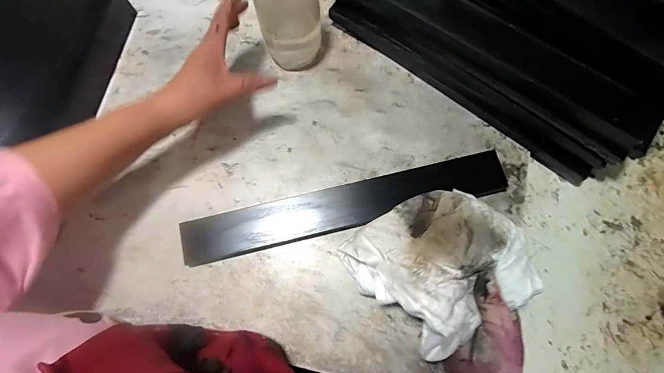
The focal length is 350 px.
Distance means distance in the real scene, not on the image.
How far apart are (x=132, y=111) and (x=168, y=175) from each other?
12.6 cm

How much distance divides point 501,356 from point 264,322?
0.803ft

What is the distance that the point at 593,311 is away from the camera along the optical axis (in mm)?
423

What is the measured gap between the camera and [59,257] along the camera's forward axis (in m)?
0.424

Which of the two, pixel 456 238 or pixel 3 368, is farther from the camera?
pixel 456 238

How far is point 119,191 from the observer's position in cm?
44.6

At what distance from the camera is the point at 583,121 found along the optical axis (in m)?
0.392

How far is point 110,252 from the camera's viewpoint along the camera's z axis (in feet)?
1.408

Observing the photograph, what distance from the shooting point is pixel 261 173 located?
45.0cm

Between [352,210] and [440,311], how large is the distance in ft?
0.501

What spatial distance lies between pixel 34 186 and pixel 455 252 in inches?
14.88

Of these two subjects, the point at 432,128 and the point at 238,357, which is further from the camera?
the point at 432,128

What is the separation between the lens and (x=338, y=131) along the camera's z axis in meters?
0.462

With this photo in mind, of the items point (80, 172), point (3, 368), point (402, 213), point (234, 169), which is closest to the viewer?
point (3, 368)

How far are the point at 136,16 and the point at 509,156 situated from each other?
54.7 centimetres

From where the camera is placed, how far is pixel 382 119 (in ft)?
1.526

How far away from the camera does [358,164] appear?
0.450m

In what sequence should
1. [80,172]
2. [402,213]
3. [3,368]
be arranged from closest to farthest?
[3,368] < [80,172] < [402,213]

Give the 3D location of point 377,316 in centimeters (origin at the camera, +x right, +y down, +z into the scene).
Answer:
(5.2, 14.9, 40.7)

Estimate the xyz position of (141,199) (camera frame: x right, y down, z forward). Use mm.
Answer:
(-238, 16, 444)

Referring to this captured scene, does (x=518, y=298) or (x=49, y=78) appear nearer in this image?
(x=518, y=298)

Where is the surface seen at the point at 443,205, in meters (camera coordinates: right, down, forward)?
(0.122, 0.021, 0.389)

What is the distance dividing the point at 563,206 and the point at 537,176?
49mm
